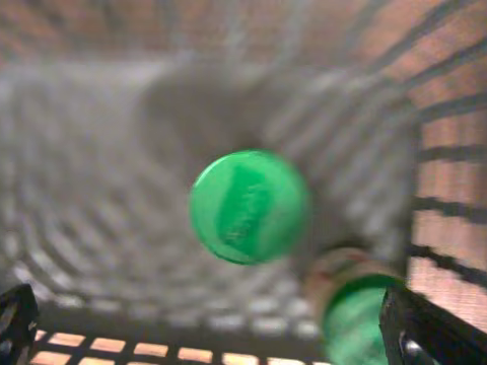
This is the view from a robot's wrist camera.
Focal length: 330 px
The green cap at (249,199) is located 10 cm from the end effector's fingertips.
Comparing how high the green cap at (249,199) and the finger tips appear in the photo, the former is higher.
